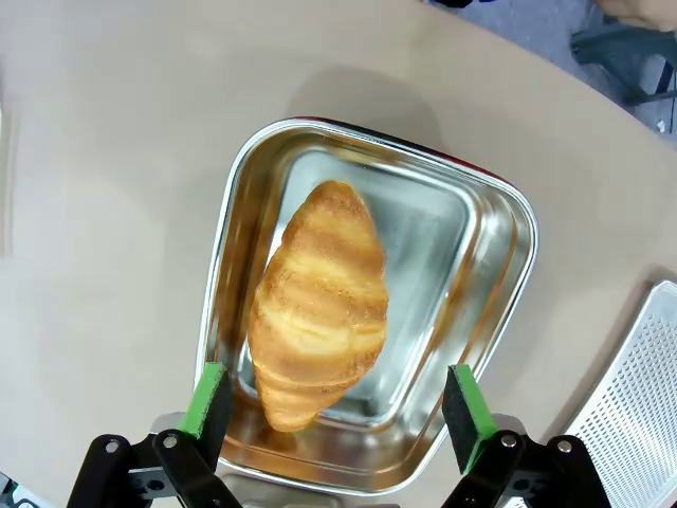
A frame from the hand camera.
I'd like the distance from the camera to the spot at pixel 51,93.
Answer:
0.173 m
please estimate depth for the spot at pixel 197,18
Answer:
0.162 m
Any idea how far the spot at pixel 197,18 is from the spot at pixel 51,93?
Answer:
0.108 m
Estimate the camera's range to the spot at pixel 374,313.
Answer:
0.175 m
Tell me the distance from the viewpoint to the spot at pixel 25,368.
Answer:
0.247 m
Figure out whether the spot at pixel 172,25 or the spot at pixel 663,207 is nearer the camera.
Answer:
the spot at pixel 172,25
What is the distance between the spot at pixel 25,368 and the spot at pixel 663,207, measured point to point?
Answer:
0.515 m
